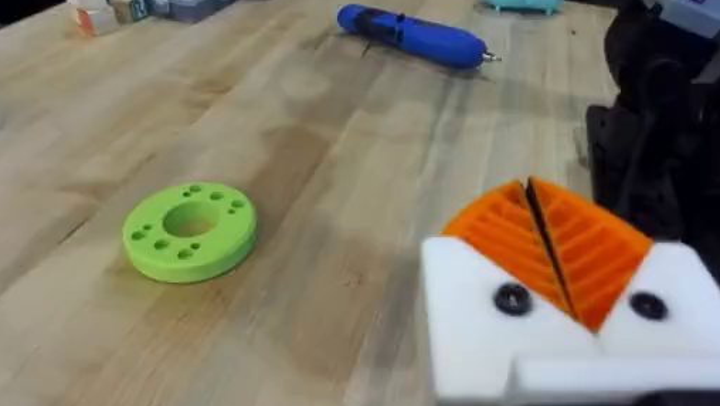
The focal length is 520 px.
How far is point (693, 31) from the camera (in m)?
0.41
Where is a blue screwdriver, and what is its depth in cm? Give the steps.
Position in the image: (413, 36)
Opposite edges: (338, 14), (496, 59)
Size in pixels = √((496 − 338)² + (59 − 14)²) = 164 px
Real size ≈ 21.6 cm
Depth = focal length × real size ÷ size in pixels = 520 × 21.6 ÷ 164 = 68.5 cm
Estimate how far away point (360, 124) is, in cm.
52.2
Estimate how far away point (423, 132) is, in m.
0.52
